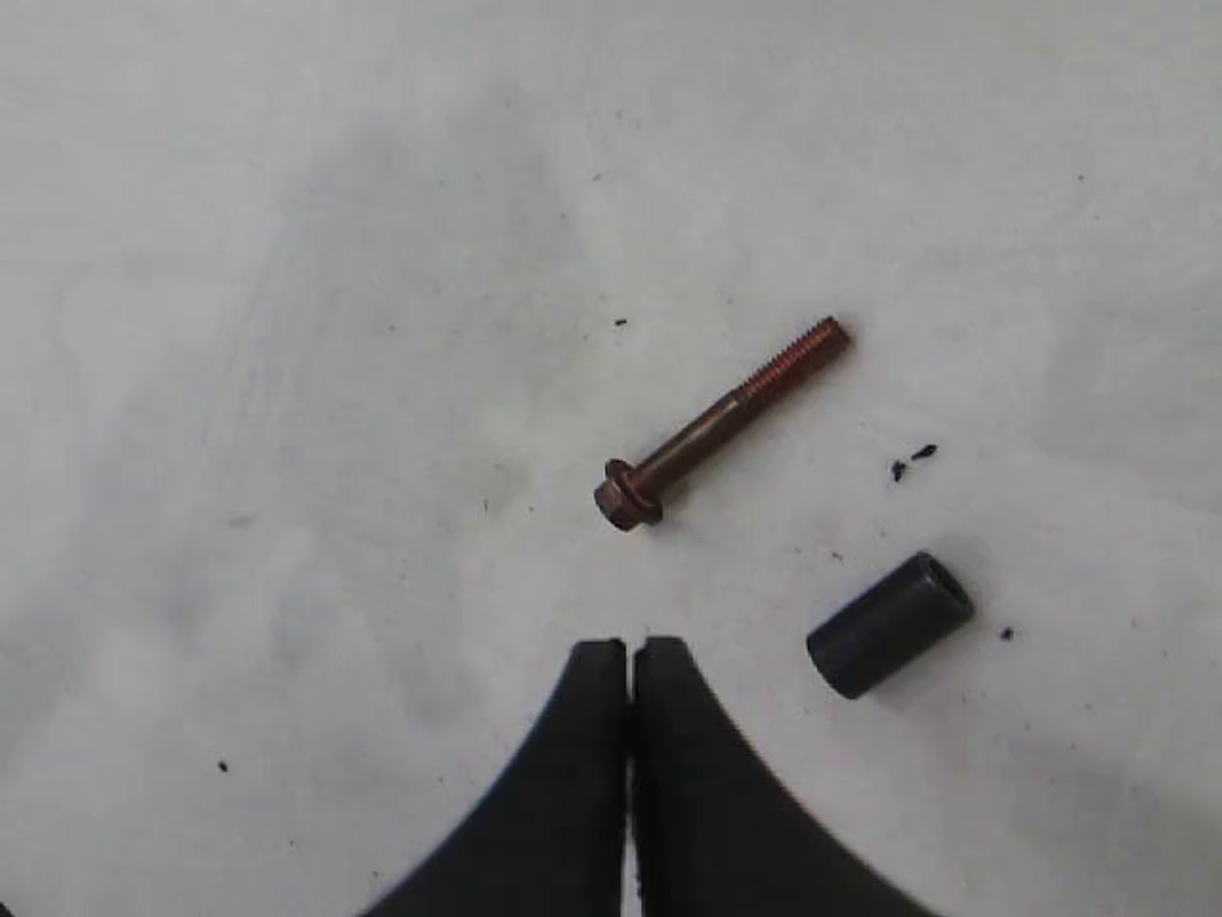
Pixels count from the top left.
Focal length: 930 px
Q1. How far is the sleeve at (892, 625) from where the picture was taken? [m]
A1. 0.197

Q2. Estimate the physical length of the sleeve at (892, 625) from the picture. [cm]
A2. 3.5

